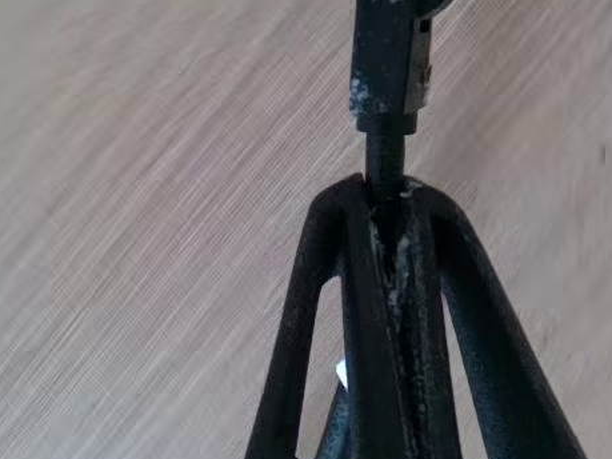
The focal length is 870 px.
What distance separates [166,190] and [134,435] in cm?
5.0

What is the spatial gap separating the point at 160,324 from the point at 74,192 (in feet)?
0.096

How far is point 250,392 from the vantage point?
166 mm

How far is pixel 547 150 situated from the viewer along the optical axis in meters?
0.145

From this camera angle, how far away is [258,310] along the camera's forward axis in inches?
6.39

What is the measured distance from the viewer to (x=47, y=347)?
0.547ft

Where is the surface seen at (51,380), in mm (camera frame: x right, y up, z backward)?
(-49, -29, -168)

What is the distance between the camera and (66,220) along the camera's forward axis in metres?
0.160

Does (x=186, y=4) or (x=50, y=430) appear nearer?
(x=186, y=4)

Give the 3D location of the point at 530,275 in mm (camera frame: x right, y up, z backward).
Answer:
(39, -8, -151)

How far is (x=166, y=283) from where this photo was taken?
0.528 feet

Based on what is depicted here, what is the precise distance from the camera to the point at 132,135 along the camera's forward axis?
0.155 metres

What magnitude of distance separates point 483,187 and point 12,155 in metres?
0.085

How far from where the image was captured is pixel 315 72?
0.490 feet

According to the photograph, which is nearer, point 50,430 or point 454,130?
point 454,130

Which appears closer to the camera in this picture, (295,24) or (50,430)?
(295,24)

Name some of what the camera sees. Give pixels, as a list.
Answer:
- thick black ethernet cable [388,62]

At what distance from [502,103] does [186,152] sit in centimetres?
5.5
